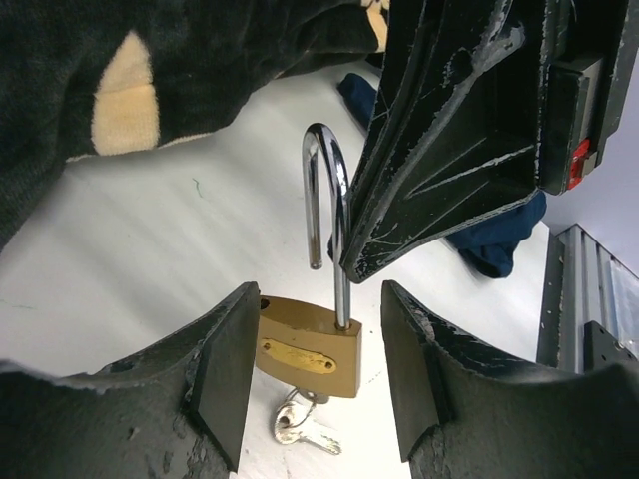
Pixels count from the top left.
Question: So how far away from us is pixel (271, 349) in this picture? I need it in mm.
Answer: 178

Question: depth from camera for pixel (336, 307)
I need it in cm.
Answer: 15.8

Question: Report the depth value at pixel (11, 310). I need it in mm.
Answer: 179

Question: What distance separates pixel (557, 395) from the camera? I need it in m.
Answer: 0.041

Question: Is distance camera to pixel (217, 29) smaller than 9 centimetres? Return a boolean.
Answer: False

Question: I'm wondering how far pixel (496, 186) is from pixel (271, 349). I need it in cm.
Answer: 11.9

